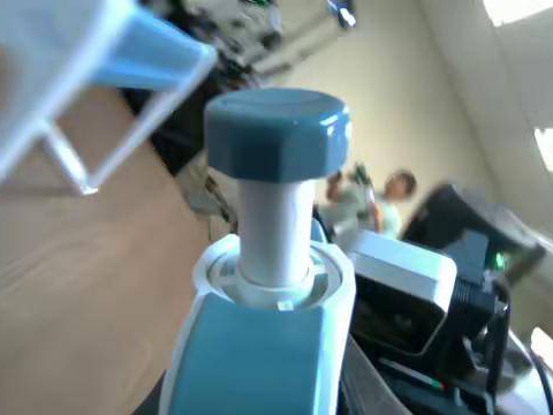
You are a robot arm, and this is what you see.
Of the point at (540, 85) and the point at (97, 264), the more distant from the viewpoint is the point at (540, 85).
From where the picture was taken, the point at (396, 121) is about 3.693 meters away.
Measured from the camera, the point at (141, 383) is 0.501 meters away.
Of the point at (99, 261) and the point at (550, 82), the camera is closer to the point at (99, 261).
